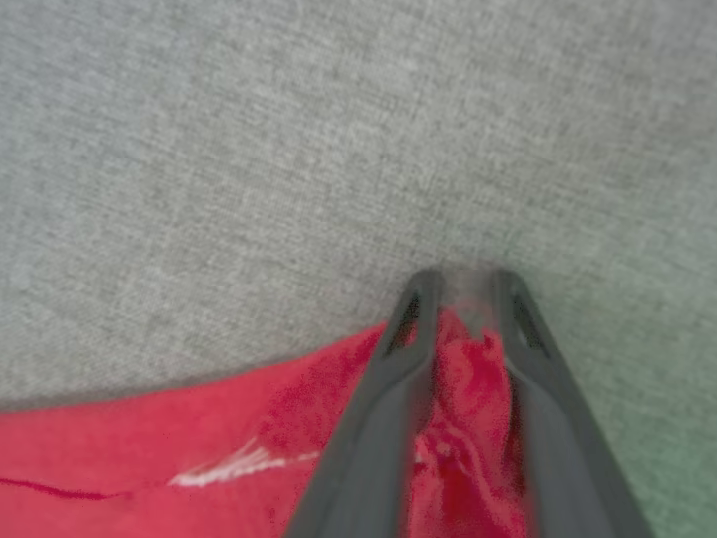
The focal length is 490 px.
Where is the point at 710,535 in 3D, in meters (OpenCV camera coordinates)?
(0.062, 0.048, 0.077)

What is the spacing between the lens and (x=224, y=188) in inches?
3.46

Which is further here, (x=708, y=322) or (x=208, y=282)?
(x=208, y=282)

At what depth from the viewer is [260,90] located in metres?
0.083

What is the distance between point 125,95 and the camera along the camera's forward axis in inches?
3.58

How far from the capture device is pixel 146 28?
0.286 feet

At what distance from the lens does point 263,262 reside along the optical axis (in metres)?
0.088

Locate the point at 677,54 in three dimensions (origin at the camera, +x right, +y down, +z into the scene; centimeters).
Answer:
(4.8, -3.3, 6.5)

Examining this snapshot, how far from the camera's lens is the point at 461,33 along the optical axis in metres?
0.072

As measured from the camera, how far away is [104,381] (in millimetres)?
103

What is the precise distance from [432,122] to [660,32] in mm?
38

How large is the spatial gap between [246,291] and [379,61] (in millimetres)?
45

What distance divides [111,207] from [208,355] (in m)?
0.032

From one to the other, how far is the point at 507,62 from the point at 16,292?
9.9cm

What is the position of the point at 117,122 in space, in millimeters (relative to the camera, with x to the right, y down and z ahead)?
(-41, -25, 93)

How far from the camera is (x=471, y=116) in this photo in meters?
0.074

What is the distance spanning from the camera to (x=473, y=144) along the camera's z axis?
7.5cm

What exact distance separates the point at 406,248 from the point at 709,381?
0.056 m

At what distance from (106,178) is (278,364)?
0.046 metres

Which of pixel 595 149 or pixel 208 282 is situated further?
pixel 208 282
